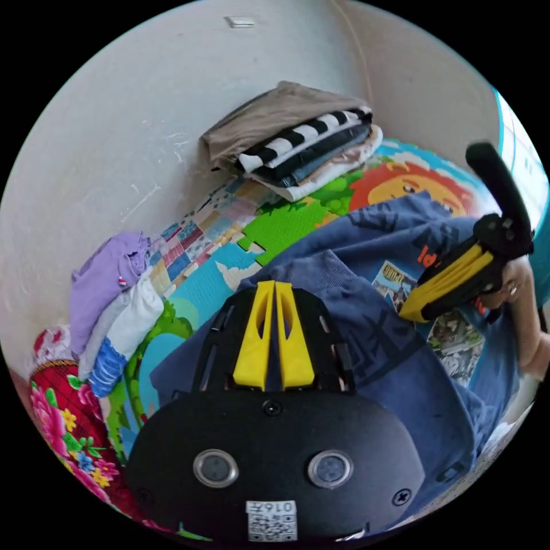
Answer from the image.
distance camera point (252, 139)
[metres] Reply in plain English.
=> I'd say 0.254 metres.
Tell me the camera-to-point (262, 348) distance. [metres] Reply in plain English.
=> It's roughly 0.073 metres from the lens.
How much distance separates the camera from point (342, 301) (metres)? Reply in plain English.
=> Maybe 0.205 metres.
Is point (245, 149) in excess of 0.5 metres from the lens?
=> no
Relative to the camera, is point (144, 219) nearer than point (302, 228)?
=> no
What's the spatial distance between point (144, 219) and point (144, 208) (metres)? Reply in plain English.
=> It's about 0.043 metres.
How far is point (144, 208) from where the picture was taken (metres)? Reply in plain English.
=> Its depth is about 0.423 metres.
